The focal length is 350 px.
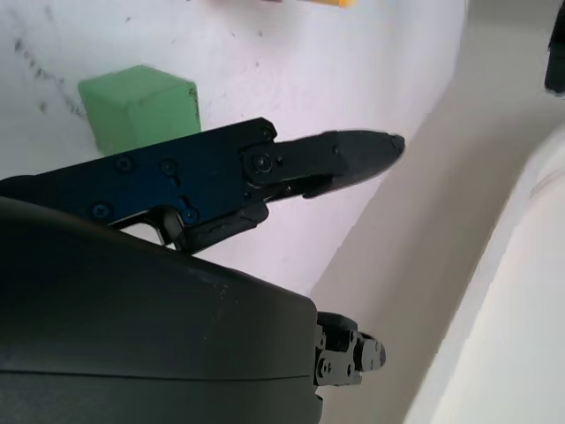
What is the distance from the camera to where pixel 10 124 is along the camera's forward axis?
18.4 centimetres

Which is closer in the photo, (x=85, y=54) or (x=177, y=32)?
(x=85, y=54)

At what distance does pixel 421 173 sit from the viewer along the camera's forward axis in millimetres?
1070

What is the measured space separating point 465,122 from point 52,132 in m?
1.15

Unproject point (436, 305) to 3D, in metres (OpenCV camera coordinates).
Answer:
(0.366, 0.229, 0.862)

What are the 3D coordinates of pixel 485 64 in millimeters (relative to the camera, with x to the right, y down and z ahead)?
(591, -448, 1038)

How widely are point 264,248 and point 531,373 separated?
70.7cm

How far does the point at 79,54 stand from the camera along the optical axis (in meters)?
0.20

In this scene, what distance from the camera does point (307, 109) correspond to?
0.42 metres

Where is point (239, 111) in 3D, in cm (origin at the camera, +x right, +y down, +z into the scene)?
(-4.7, -9.5, 32.5)

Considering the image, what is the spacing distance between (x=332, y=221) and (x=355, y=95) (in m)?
0.24

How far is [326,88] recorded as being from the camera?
434 mm

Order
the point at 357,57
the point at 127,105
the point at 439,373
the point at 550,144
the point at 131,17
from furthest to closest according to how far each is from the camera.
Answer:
the point at 550,144 > the point at 439,373 > the point at 357,57 > the point at 131,17 > the point at 127,105

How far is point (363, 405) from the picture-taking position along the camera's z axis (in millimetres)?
741

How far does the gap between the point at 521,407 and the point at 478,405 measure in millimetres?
85

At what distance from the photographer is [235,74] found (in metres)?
0.30

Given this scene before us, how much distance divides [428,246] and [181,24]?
0.88 m

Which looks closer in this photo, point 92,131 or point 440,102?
point 92,131

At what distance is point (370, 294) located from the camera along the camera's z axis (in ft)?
2.91

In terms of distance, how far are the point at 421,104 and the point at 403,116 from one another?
0.382 feet

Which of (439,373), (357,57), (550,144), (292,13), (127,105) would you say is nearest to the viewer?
(127,105)

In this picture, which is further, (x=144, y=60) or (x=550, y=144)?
(x=550, y=144)

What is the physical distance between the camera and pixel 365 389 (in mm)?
757
